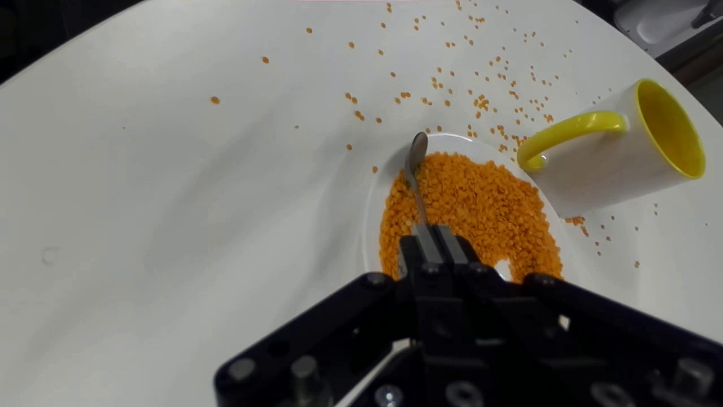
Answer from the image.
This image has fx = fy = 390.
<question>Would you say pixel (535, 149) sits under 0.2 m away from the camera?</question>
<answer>no</answer>
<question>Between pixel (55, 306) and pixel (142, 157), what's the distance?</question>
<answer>0.08 m</answer>
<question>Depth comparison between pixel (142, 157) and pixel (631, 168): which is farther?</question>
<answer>pixel (631, 168)</answer>
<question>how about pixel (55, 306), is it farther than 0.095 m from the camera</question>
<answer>yes</answer>
